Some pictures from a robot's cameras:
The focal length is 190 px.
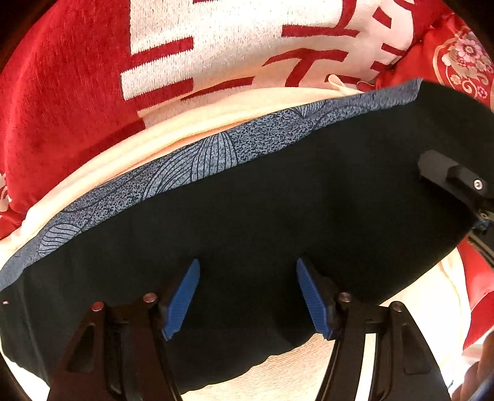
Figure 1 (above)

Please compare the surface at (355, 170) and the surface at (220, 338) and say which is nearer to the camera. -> Comparing the surface at (355, 170) and the surface at (220, 338), the smaller distance from the camera belongs to the surface at (220, 338).
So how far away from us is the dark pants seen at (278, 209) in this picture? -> In this image, the depth of the dark pants seen at (278, 209) is roughly 14.3 centimetres.
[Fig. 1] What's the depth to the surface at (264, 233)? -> The image puts the surface at (264, 233) at a depth of 13.9 centimetres.
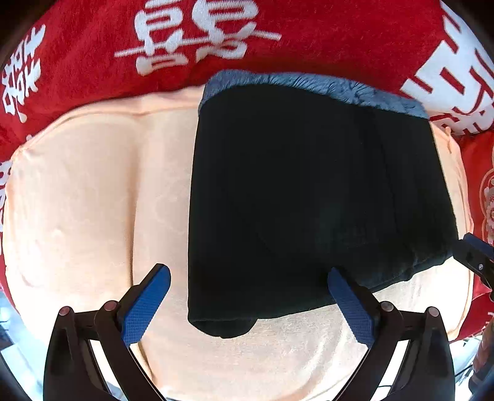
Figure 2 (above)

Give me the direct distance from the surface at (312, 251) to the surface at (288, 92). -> Measured in 3D, the distance from the surface at (312, 251) to the surface at (288, 92) is 13.1 centimetres.
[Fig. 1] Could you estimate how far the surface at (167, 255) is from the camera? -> From where the picture was taken, the surface at (167, 255) is about 13.5 centimetres away.
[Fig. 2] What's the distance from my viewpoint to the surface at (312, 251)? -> The surface at (312, 251) has a depth from the camera of 12.0 centimetres.
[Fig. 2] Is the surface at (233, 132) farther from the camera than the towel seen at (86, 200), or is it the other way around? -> Between the towel seen at (86, 200) and the surface at (233, 132), the one that lies farther from the camera is the towel seen at (86, 200).
